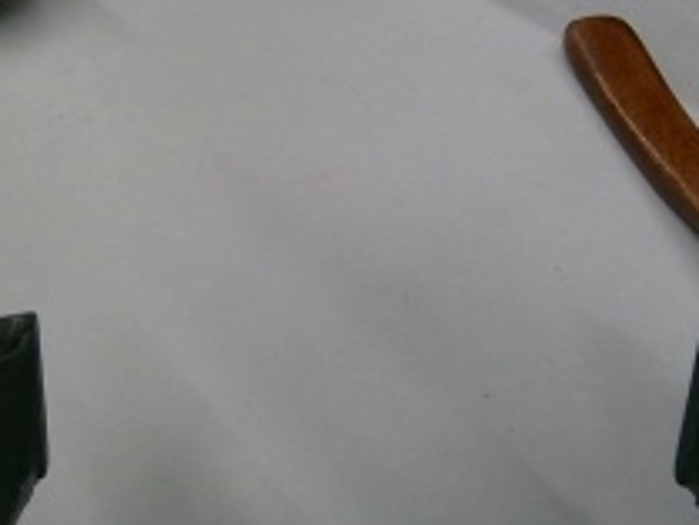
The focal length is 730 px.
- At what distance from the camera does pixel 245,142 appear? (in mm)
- Roughly 172 millimeters from the viewpoint.
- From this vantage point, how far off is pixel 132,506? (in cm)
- Roughly 11.9 centimeters.
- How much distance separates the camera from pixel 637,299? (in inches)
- Depth: 5.6 inches.
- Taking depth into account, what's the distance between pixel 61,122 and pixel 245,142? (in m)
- Roughly 0.049 meters in a straight line.
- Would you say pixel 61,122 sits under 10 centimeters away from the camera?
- no
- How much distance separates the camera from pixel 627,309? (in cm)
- About 14.0 centimeters.
